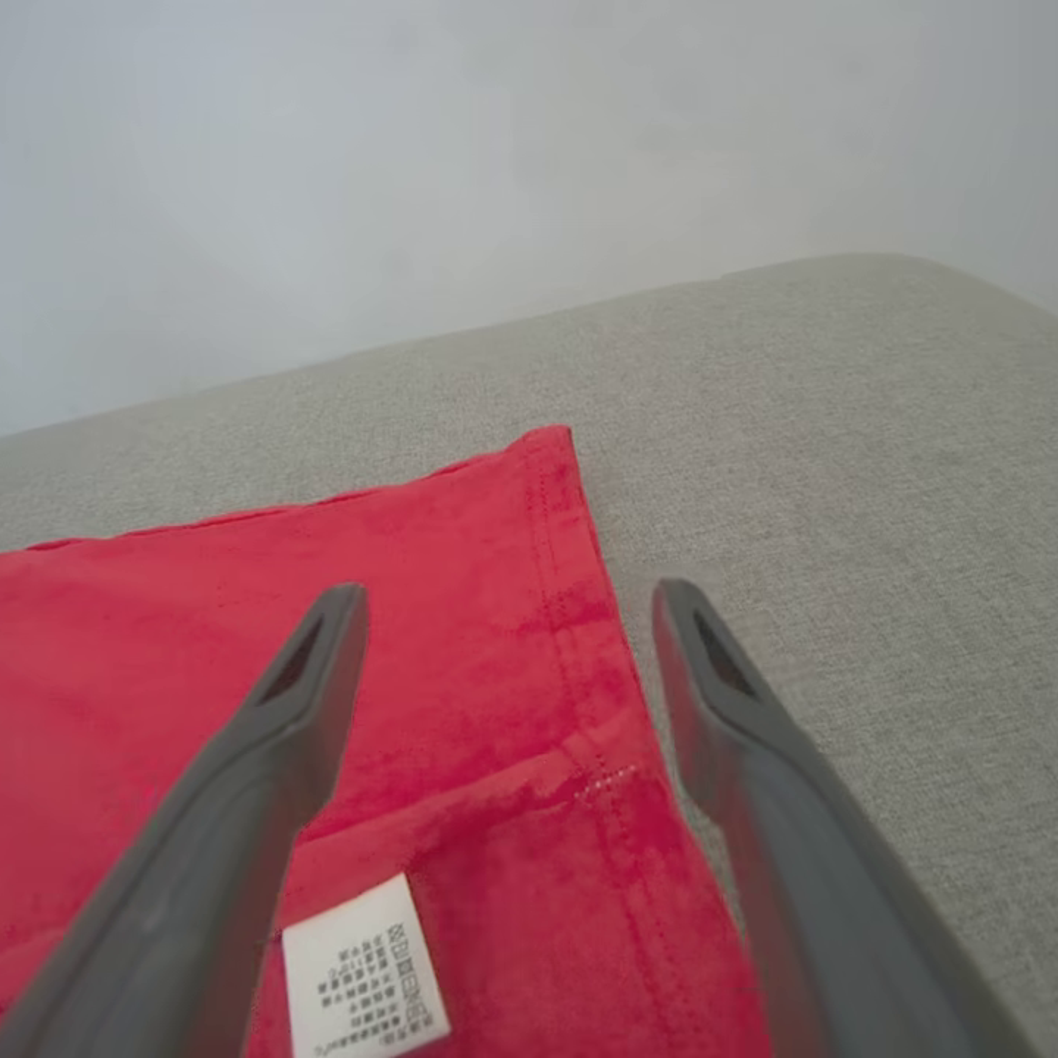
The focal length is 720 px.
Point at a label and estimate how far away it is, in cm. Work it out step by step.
Pixel: (363, 979)
Endpoints: (290, 995), (430, 955)
Size in pixels = √((430 − 290)² + (995 − 955)²) = 146 px
True size ≈ 2.5 cm
Distance from the camera = focal length × true size ÷ size in pixels = 720 × 2.5 ÷ 146 = 12.3 cm
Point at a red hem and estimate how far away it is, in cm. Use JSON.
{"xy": [594, 689], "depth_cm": 16.9}
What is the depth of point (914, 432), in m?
0.232
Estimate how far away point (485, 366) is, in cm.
31.5
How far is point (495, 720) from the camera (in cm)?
16.9
